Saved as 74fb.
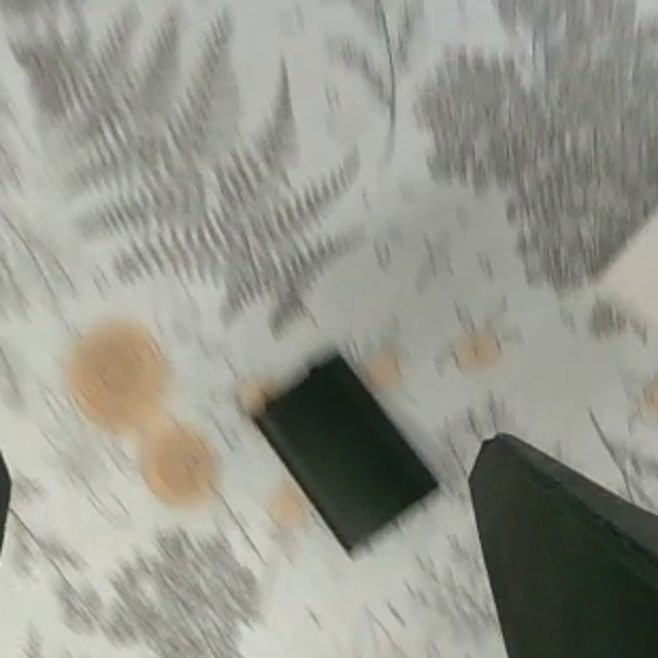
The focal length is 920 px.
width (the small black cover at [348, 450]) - 3.9 centimetres
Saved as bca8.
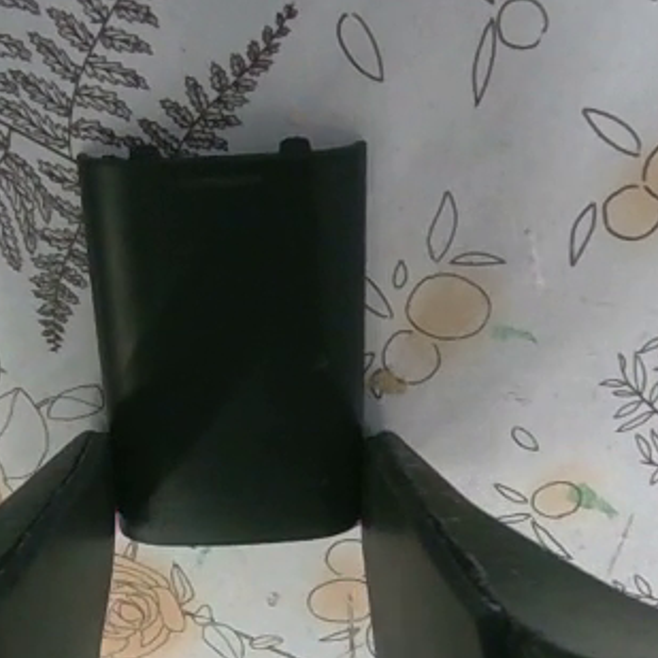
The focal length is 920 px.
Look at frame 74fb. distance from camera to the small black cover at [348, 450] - 32.2 centimetres
